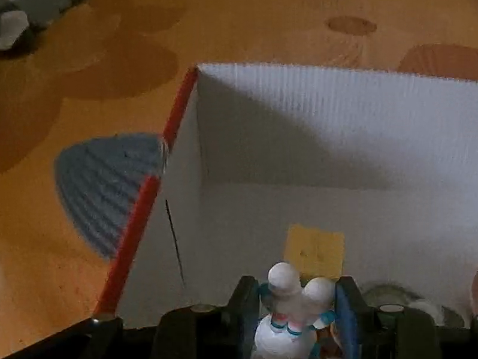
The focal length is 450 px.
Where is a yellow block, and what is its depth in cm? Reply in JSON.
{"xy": [315, 252], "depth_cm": 22.9}
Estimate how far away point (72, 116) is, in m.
0.436
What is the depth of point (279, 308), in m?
0.146
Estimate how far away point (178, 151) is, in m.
0.265
